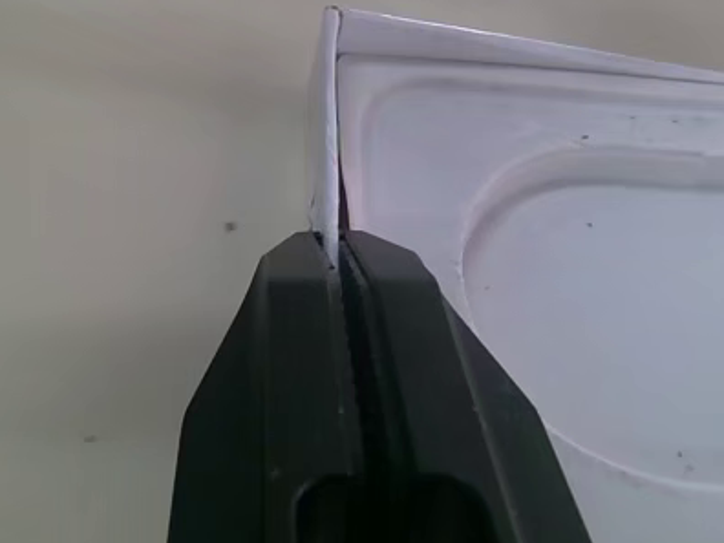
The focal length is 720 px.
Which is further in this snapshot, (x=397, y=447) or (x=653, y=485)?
(x=653, y=485)

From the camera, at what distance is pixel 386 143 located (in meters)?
0.118

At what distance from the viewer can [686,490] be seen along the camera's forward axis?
103mm

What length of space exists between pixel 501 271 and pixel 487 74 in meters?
0.036

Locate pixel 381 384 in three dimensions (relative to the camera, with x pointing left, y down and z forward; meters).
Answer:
(-0.002, 0.010, 0.067)

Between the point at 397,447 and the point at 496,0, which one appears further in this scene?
the point at 496,0

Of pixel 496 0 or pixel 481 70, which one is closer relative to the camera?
pixel 481 70

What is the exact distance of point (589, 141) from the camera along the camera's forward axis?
12.9cm

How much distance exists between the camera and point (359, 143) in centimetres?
11.6

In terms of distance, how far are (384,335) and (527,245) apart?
5.6 centimetres

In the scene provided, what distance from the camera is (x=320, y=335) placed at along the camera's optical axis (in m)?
0.070

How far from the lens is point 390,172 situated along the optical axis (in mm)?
116

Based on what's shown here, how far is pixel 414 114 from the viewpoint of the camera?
0.397 feet

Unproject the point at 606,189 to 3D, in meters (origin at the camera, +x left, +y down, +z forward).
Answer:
(-0.042, -0.014, 0.130)

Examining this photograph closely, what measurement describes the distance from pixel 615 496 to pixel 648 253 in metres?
0.044

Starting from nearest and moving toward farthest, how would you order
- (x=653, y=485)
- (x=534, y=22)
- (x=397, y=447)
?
(x=397, y=447)
(x=653, y=485)
(x=534, y=22)

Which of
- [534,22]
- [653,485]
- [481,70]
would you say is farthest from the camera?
[534,22]

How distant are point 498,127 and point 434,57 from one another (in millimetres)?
16

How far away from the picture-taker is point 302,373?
6.6 centimetres

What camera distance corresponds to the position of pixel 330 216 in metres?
0.096

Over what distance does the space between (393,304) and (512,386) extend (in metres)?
0.013

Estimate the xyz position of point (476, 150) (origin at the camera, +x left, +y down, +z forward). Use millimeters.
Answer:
(-19, -20, 122)

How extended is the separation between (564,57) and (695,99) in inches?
1.03
